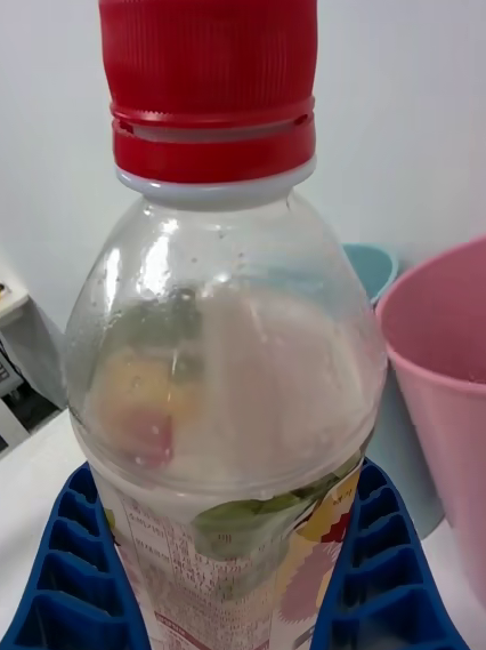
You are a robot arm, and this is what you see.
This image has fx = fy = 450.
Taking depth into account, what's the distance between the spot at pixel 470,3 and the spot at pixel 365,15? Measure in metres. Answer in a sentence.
A string stretched from the spot at pixel 470,3 to the spot at pixel 365,15 would measure 0.065 m.
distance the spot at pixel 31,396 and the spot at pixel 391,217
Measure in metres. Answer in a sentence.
The spot at pixel 391,217 lies at a distance from the spot at pixel 31,396 of about 3.126 m.
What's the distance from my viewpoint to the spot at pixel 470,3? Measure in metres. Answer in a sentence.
The range from the camera to the spot at pixel 470,3 is 0.253 m.
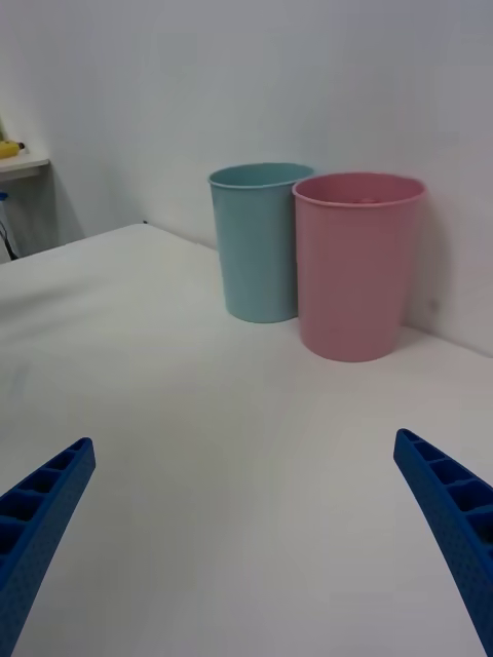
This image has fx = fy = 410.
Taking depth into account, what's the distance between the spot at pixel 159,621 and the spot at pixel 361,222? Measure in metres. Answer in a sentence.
A string stretched from the spot at pixel 159,621 to the spot at pixel 361,222 would measure 0.425 m.
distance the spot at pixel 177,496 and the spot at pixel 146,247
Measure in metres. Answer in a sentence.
The spot at pixel 146,247 lies at a distance from the spot at pixel 177,496 of about 0.726 m.
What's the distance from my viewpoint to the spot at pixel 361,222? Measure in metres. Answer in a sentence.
The range from the camera to the spot at pixel 361,222 is 0.453 m.
